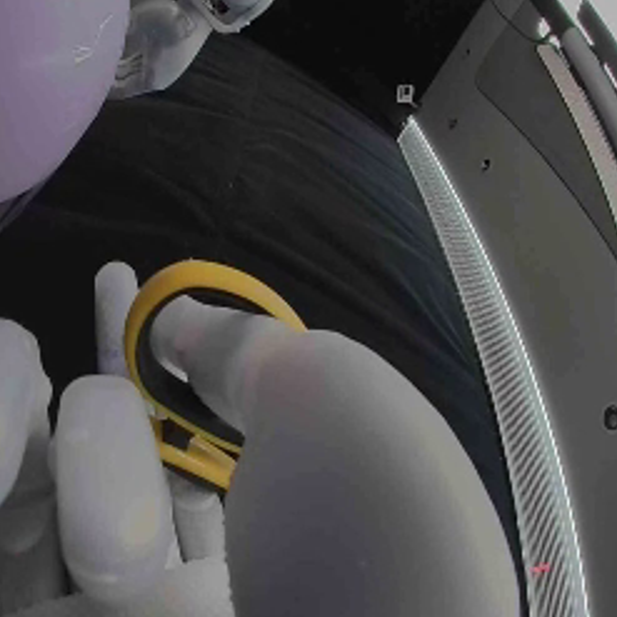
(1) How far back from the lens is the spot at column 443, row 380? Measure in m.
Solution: 1.30 metres
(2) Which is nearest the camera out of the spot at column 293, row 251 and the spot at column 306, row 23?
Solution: the spot at column 293, row 251
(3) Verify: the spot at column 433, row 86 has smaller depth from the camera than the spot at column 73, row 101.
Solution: no
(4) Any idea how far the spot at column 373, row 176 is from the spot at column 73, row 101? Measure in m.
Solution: 1.95 metres
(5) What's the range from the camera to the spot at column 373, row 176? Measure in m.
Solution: 1.93 metres
